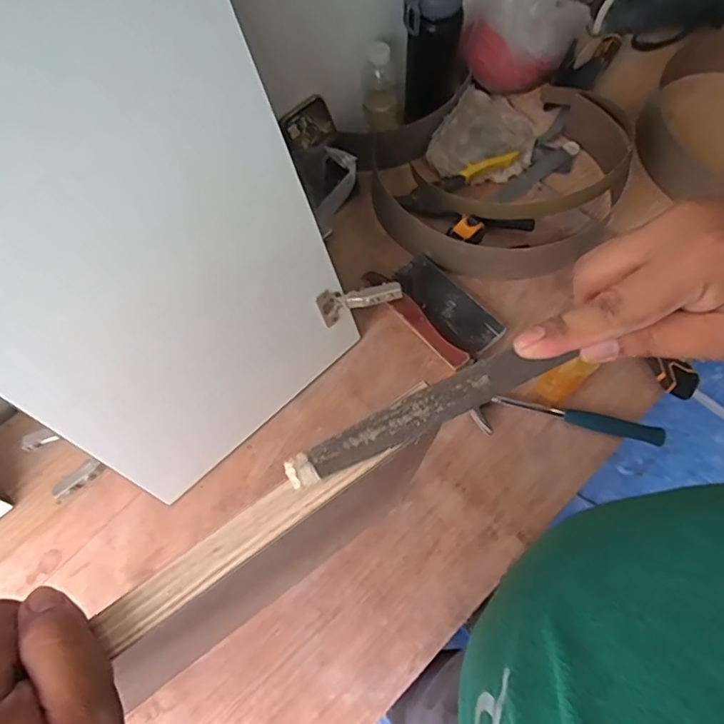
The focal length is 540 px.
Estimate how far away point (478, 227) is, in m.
0.80
